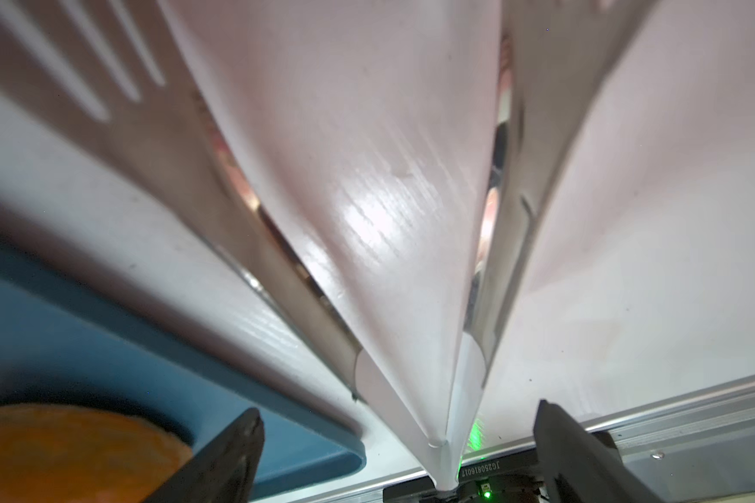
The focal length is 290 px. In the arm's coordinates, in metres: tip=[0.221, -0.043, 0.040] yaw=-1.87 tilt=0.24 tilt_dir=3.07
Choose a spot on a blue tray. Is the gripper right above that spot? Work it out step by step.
Blue tray: pixel (80, 353)
Going straight down, the gripper lands at: (397, 332)
Offset right in the picture: about -0.129 m
Offset up in the picture: about -0.003 m
Picture right, in the arm's axes = (cos(yaw), sin(yaw)) = (cos(-1.87), sin(-1.87)) = (-0.295, -0.956)
Picture up, in the arm's axes = (-sin(yaw), cos(yaw)) = (0.956, -0.295)
Move = offset right * picture right + offset up * picture up = -0.129 * (-0.295, -0.956) + (-0.003) * (0.956, -0.295) = (0.035, 0.124) m
Target = tip + move = (0.221, -0.043) + (0.035, 0.124) = (0.256, 0.081) m
Length of the move = sqrt(0.035^2 + 0.124^2) = 0.129 m
Lined up (within 0.02 m)? 0.129 >= 0.02, so no
